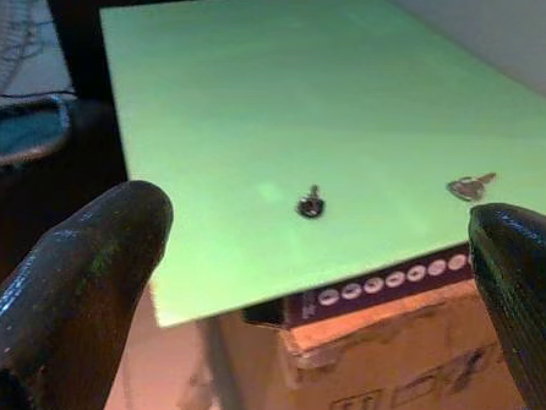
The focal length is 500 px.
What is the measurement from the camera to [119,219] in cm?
8.4

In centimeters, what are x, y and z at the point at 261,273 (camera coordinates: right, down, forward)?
(-0.8, 5.0, 36.2)

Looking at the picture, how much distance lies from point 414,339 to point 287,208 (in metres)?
0.151

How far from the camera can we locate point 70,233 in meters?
0.077

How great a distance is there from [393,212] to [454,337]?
0.427 ft

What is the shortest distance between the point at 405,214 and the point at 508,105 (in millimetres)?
217

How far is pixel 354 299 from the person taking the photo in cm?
37.9

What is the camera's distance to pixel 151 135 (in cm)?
49.0

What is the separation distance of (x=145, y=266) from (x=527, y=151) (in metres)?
0.455

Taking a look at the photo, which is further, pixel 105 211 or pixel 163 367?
pixel 163 367

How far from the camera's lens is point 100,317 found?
7.3 centimetres

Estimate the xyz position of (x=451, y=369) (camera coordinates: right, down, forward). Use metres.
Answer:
(0.169, 0.155, 0.478)

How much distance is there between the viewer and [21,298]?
0.064 meters

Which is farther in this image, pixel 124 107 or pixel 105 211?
pixel 124 107

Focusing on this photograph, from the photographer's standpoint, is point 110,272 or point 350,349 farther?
point 350,349

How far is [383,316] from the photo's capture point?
38.7cm

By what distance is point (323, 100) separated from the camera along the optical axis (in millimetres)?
532
